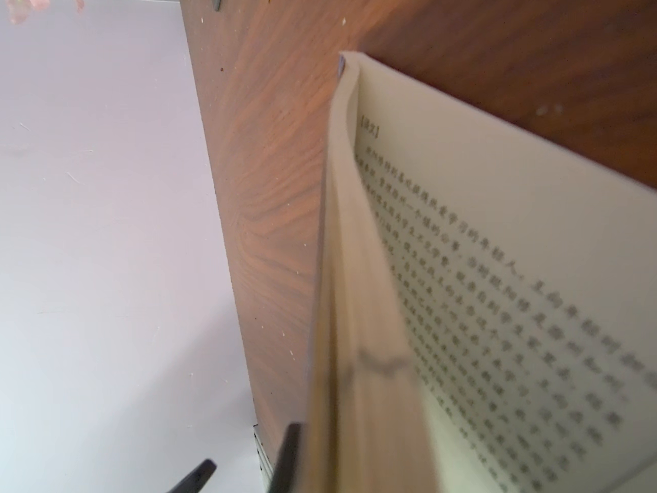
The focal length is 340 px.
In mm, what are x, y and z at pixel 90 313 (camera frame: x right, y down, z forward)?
(-367, 97, 498)

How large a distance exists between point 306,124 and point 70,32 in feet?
1.76

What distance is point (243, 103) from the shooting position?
29.7 cm

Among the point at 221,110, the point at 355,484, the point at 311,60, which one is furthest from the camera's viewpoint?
the point at 221,110

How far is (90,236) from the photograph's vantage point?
495 millimetres

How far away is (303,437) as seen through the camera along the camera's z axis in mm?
83

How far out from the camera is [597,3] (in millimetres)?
65

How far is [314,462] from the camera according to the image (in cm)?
7.7

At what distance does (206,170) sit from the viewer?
0.56 metres

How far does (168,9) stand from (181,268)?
0.40 m

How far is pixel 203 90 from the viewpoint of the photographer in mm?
479

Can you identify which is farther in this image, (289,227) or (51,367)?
(51,367)

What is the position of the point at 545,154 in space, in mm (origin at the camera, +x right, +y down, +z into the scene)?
(45, -18, 76)

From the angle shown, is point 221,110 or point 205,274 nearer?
point 221,110

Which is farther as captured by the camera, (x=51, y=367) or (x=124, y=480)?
(x=124, y=480)

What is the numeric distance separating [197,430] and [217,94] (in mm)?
506

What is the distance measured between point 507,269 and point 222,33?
13.17 inches

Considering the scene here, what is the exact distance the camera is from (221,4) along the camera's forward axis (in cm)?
30.3

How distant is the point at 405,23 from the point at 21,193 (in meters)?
0.58

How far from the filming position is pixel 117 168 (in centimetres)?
50.8

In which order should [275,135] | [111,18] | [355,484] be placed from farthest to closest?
[111,18] → [275,135] → [355,484]

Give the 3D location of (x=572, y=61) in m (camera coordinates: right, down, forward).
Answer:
(0.047, -0.034, 0.071)

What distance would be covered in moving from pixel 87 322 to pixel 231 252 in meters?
0.25
